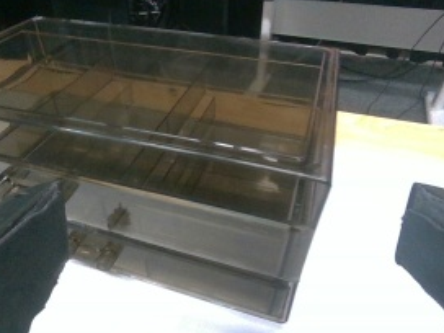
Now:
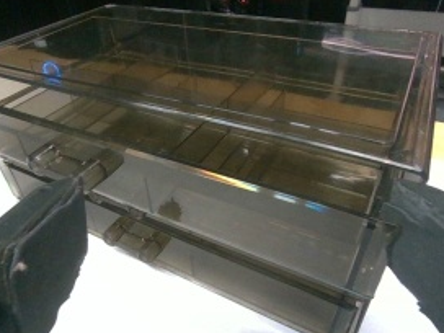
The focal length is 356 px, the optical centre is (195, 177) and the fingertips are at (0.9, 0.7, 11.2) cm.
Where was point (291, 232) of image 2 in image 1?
[228, 236]
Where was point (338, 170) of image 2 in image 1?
[262, 177]
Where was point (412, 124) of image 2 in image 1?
[318, 141]
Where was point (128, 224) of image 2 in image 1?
[81, 237]
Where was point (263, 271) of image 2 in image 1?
[208, 266]
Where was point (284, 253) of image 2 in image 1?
[224, 253]
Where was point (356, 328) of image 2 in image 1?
[290, 303]
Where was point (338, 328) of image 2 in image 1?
[276, 305]
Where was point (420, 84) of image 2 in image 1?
[324, 100]
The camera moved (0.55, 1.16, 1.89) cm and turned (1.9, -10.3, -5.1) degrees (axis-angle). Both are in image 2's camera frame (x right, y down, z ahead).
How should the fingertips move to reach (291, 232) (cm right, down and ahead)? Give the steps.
Same point in image 1: (228, 236)
Lens distortion: small
Without the rotation = (228, 236) rotated by (-1.9, 10.3, 5.1) degrees = (288, 256)
Parallax in y = 256 − 232 = 24 px
Pixels from centre = 256 − 177 = 79 px
Depth = (focal length × move down − pixels from centre × move ahead) / parallax = (356 × 1.16 − 79 × 1.89) / 24 = (412.96 − 149.31) / 24 = 263.65 / 24 = 11.0 cm
Right of the camera = (x − centre x) × depth / focal length = (291 − 195) × 11.0 / 356 = 3.0 cm
Down from the camera = (y − centre y) × depth / focal length = (232 − 177) × 11.0 / 356 = 1.7 cm
Offset = (right, down, depth) − fingertips = (3.0, 1.7, 11.0) − (0.9, 0.7, 11.2) = (2.1, 1.0, -0.2) cm
Would the fingertips close on that exact spot? maybe
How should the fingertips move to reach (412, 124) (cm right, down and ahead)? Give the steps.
Same point in image 1: (318, 141)
Lens distortion: small
Without the rotation = (318, 141) rotated by (-1.9, 10.3, 5.1) degrees = (397, 165)
Parallax in y = 165 − 124 = 41 px
Pixels from centre = 165 − 177 = -12 px
Depth = (focal length × move down − pixels from centre × move ahead) / parallax = (356 × 1.16 − (-12) × 1.89) / 41 = (412.96 − (-22.68)) / 41 = 435.64 / 41 = 10.6 cm
Right of the camera = (x − centre x) × depth / focal length = (412 − 195) × 10.6 / 356 = 6.5 cm
Down from the camera = (y − centre y) × depth / focal length = (124 − 177) × 10.6 / 356 = -1.6 cm
Offset = (right, down, depth) − fingertips = (6.5, -1.6, 10.6) − (0.9, 0.7, 11.2) = (5.6, -2.3, -0.6) cm
Would the fingertips close on that exact spot? no
